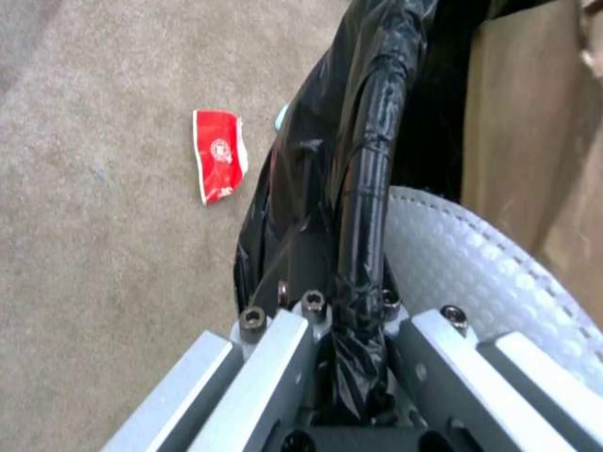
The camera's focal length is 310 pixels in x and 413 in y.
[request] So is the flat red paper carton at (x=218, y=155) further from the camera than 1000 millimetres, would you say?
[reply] no
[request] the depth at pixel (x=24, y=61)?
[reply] 517 millimetres
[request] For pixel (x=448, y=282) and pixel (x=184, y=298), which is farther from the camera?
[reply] pixel (x=184, y=298)
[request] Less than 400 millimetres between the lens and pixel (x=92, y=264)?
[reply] no
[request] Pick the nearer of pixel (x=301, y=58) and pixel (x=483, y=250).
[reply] pixel (x=483, y=250)
